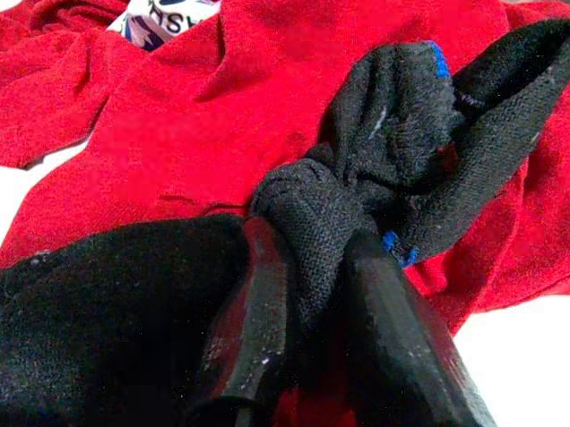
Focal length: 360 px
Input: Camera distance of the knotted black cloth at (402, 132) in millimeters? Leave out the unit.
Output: 98
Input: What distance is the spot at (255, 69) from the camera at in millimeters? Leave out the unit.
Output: 127
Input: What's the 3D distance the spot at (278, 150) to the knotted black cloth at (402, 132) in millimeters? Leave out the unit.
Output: 43
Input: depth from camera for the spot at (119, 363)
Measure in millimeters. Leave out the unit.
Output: 86
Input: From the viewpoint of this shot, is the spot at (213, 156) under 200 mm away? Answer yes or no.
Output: yes
